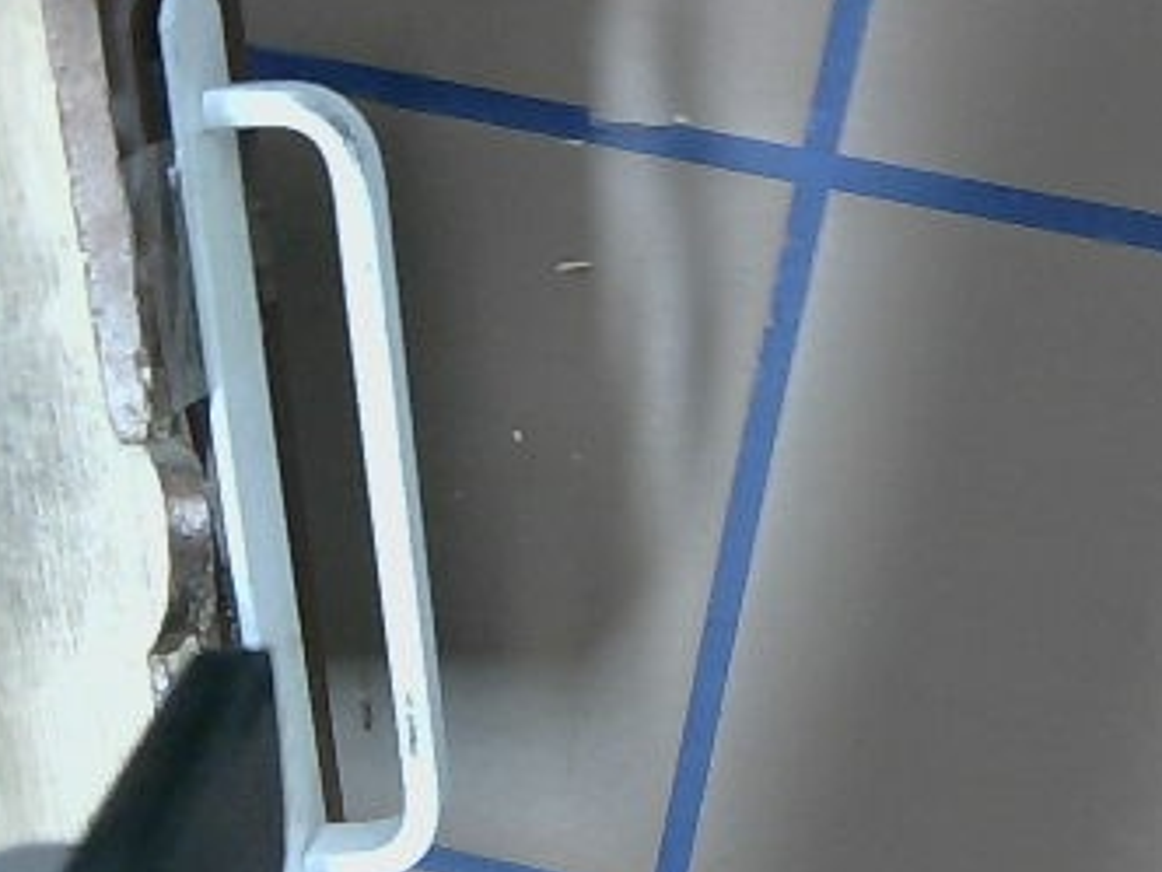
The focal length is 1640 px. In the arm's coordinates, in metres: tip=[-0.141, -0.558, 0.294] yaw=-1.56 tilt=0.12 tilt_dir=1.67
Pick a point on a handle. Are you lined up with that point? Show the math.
Handle: at (330, 852)
Spot straight below the gripper: (850, 195)
Error right in the image: about -0.101 m
Error up in the image: about -0.112 m
Image right, in the arm's axes = (cos(yaw), sin(yaw)) = (cos(-1.56), sin(-1.56)) = (0.011, -1.000)
Image up, in the arm's axes = (-sin(yaw), cos(yaw)) = (1.000, 0.011)
Move = error right * image right + error up * image up = -0.101 * (0.011, -1.000) + (-0.112) * (1.000, 0.011) = (-0.113, 0.100) m
New position = tip + move = (-0.141, -0.558) + (-0.113, 0.100) = (-0.254, -0.458) m
Length of the move = sqrt((-0.113)^2 + 0.100^2) = 0.151 m
Lined up (within 0.02 m)? 0.151 >= 0.02, so no
